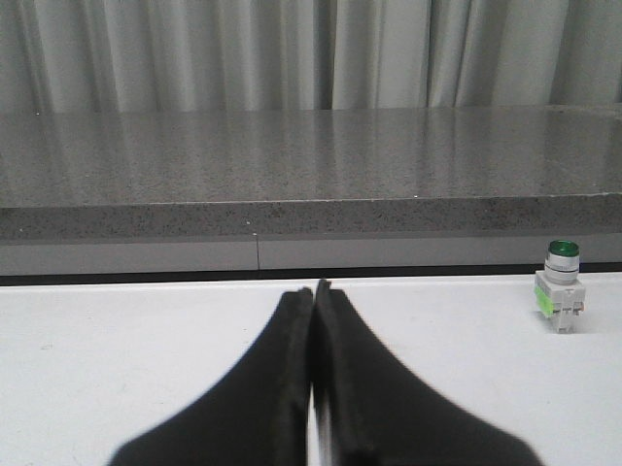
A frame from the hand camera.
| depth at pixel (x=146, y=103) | 114 centimetres |
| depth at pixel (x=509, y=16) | 111 centimetres |
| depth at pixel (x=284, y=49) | 111 centimetres |
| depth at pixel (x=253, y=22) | 106 centimetres |
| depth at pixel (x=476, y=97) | 115 centimetres |
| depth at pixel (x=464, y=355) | 41 centimetres |
